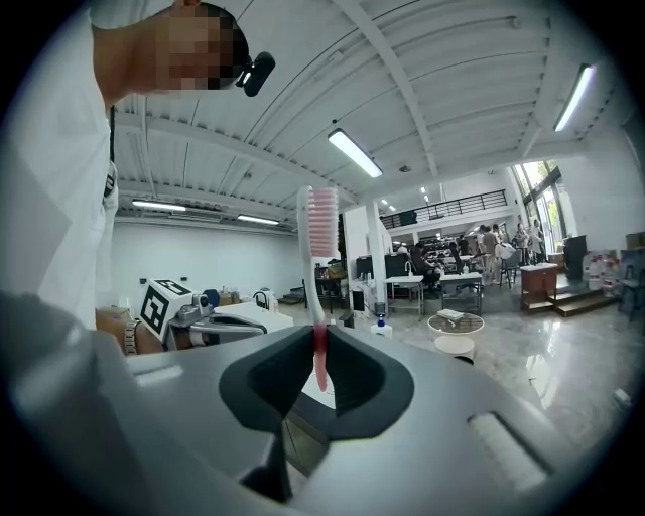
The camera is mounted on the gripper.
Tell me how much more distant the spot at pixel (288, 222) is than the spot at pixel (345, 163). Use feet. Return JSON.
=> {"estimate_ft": 7.8}
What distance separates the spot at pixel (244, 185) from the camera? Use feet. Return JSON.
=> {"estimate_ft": 9.0}
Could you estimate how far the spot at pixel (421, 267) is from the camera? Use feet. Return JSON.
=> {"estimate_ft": 9.9}
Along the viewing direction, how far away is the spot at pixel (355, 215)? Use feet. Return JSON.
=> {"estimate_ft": 14.3}
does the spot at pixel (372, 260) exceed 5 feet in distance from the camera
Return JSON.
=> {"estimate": true}
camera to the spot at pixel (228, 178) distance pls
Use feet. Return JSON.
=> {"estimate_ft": 7.9}
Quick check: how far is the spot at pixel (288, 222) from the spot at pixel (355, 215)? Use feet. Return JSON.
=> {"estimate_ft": 6.9}
